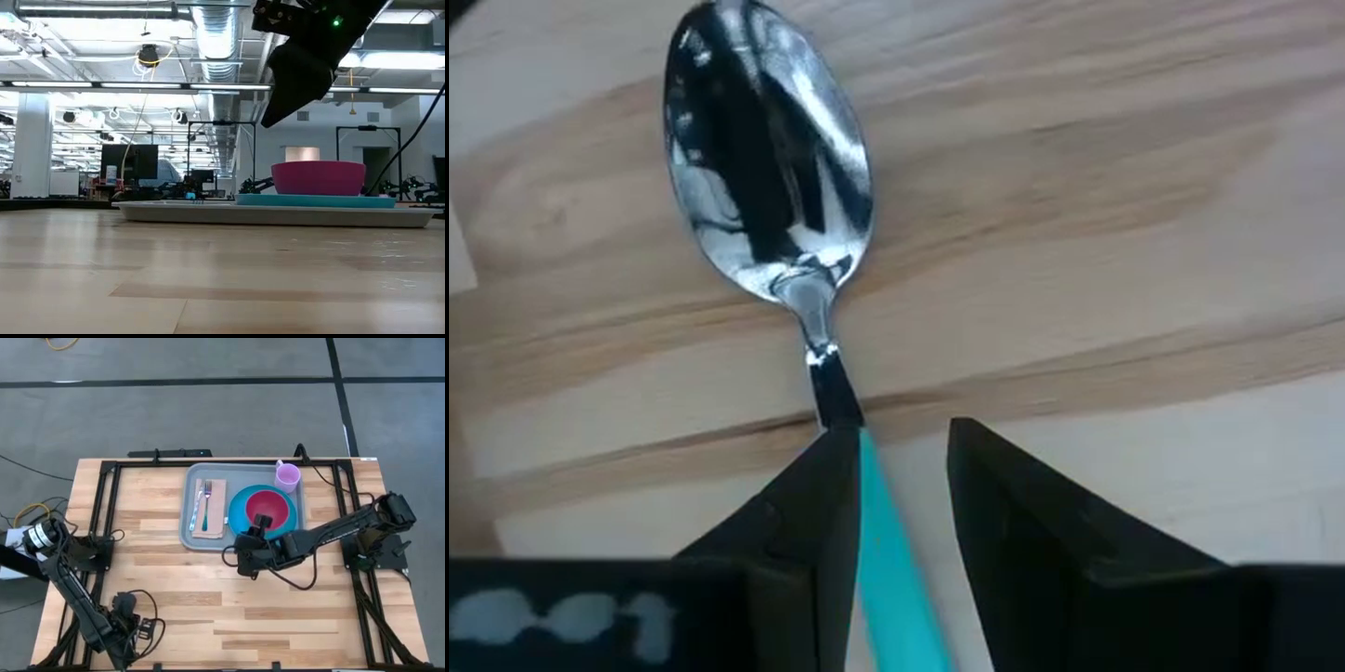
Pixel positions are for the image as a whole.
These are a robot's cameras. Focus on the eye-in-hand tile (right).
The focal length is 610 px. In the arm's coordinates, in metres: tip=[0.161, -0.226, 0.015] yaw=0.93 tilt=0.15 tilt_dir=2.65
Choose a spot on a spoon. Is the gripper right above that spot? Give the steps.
Spoon: pixel (780, 206)
Going straight down, the gripper lands at: (901, 393)
Error right in the picture ≈ -0.026 m
Error up in the picture ≈ 0.044 m
Picture right, in the arm's axes = (cos(yaw), sin(yaw)) = (cos(0.93), sin(0.93)) = (0.598, 0.802)
Picture up, in the arm's axes = (-sin(yaw), cos(yaw)) = (-0.802, 0.598)
Move = error right · picture right + error up · picture up = -0.026 · (0.598, 0.802) + 0.044 · (-0.802, 0.598) = (-0.051, 0.005) m
Goal = tip + move = (0.161, -0.226) + (-0.051, 0.005) = (0.110, -0.221) m
Distance to move = √((-0.051)² + 0.005²) = 0.051 m
Lined up (within 0.02 m)? 0.051 ≥ 0.02, so no
